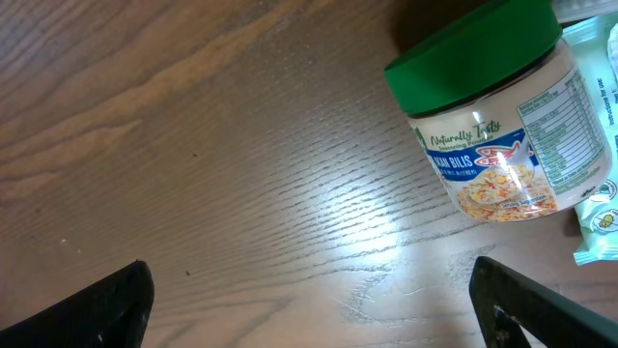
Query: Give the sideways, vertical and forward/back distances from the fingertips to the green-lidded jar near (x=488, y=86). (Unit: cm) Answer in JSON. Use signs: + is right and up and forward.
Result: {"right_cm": 6.5, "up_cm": 5.3, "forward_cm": 4.3}
